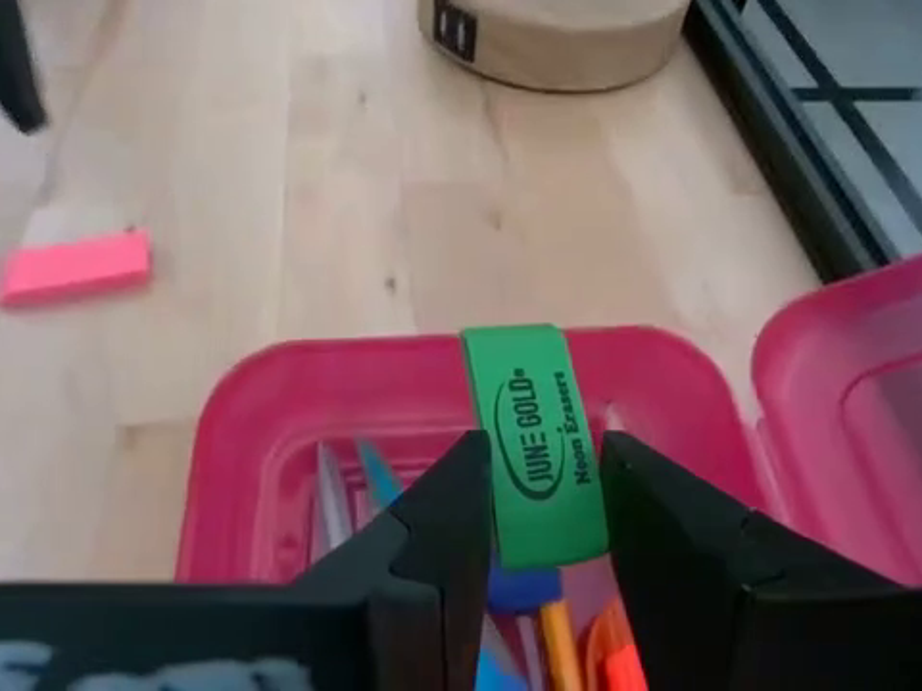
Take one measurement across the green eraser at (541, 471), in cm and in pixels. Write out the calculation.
Actual size ≈ 4.4 cm
Endpoints: (518, 326), (557, 567)
Size in pixels = √((557 − 518)² + (567 − 326)²) = 244 px
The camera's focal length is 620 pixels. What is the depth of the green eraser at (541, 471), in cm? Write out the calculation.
Distance = focal length × actual size ÷ size in pixels = 620 × 4.4 ÷ 244 = 11.2 cm
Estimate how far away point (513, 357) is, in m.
0.114
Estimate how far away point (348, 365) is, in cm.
16.6
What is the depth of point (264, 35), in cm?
30.9
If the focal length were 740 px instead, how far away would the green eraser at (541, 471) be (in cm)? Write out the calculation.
Distance = focal length × actual size ÷ size in pixels = 740 × 4.4 ÷ 244 = 13.3 cm
